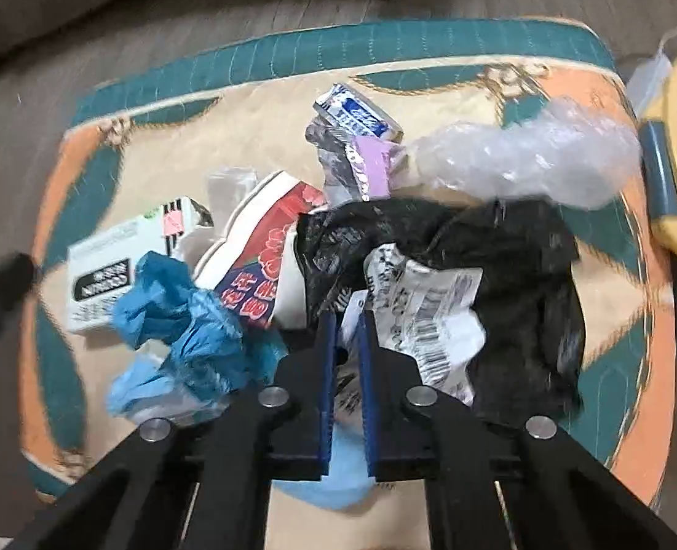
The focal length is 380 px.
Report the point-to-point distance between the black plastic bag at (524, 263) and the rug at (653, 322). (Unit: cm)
Roughly 10.9 cm
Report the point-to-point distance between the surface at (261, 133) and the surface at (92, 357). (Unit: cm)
Roughly 21.4 cm
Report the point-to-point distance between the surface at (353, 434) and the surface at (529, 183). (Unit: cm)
Roughly 14.4 cm
